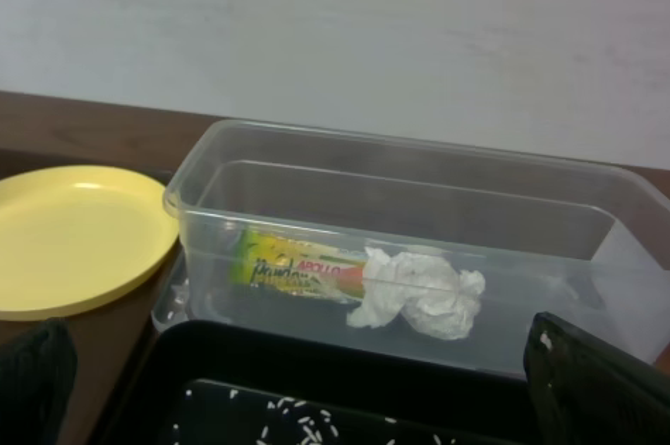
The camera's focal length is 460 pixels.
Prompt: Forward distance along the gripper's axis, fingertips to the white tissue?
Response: approximately 14.2 centimetres

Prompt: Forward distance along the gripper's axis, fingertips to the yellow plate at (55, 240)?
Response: approximately 24.2 centimetres

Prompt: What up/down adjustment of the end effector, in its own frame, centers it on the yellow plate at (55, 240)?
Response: down 11.8 centimetres

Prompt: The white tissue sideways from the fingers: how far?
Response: right 7.0 centimetres

